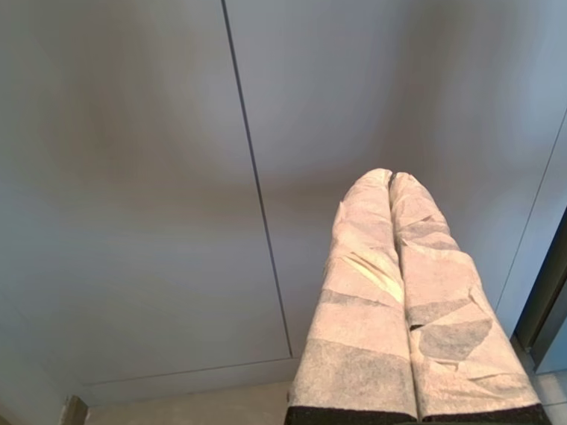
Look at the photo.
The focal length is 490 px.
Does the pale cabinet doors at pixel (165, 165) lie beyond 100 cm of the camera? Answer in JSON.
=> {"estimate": false}
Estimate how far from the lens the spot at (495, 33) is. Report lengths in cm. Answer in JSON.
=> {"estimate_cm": 54.6}
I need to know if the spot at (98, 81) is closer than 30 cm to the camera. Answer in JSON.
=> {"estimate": false}
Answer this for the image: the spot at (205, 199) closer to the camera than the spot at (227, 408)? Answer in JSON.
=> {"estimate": true}
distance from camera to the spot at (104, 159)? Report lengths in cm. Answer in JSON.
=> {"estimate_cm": 62.7}
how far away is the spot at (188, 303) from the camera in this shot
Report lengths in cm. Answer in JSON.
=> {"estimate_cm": 85.5}
